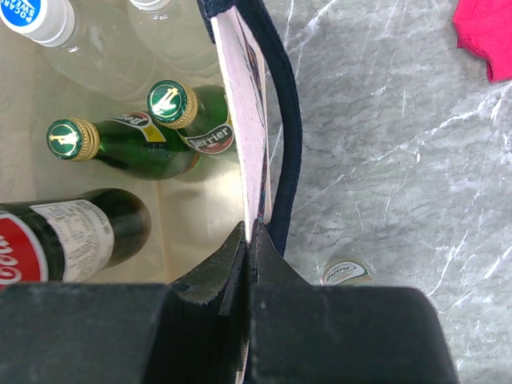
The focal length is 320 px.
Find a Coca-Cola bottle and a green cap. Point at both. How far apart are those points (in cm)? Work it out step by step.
Coca-Cola bottle: pixel (61, 240), depth ≈ 17.3 cm
Green cap: pixel (173, 106), depth ≈ 18.3 cm
Offset across the image ≈ 9.8 cm
Depth offset = 18.3 − 17.3 = 1.0 cm
Total distance = √(offset across the image² + depth offset²) = √(9.8² + 1.0²) = 9.9 cm
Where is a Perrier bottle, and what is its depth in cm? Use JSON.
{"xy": [129, 142], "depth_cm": 24.1}
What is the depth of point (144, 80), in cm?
24.9
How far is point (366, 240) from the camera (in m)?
0.363
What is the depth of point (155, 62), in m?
0.238
